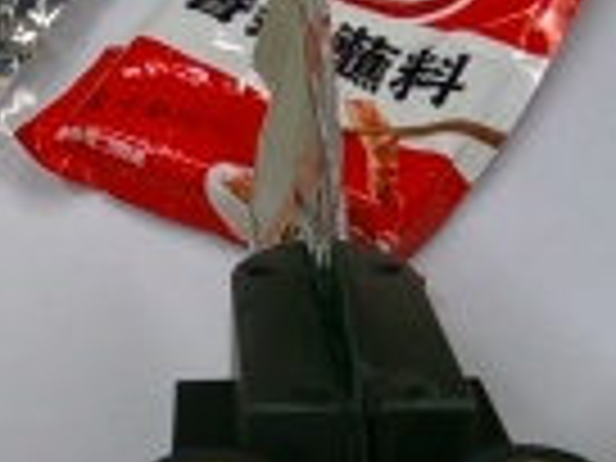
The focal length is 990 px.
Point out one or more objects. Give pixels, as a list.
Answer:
- pouch (296, 6)

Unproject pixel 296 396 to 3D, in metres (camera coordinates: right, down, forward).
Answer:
(-0.001, 0.013, 0.080)

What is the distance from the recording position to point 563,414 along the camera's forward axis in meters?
0.298

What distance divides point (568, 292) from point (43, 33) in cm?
20.7

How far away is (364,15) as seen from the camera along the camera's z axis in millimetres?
371

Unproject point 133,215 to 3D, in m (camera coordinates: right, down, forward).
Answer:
(-0.060, -0.005, 0.334)

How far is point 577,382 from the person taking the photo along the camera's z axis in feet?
0.995

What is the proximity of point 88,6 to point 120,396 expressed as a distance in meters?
0.161

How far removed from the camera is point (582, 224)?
33.3cm

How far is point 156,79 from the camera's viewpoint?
34.2 cm

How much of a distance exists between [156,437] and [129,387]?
19mm

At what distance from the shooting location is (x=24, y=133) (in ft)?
1.108

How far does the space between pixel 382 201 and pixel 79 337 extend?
0.349ft

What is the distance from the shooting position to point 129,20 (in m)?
0.377

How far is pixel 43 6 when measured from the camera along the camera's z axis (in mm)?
365
